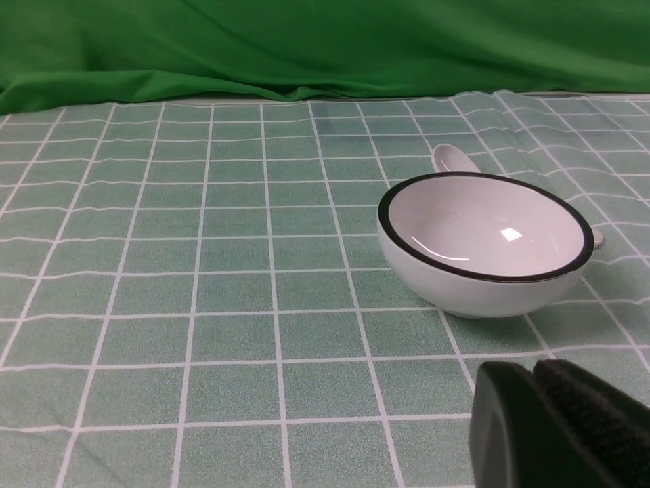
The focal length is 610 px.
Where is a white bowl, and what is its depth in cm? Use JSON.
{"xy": [488, 242], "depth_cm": 36.4}
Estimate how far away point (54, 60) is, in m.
0.589
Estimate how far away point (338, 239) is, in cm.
41.3
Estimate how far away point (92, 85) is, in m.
0.584
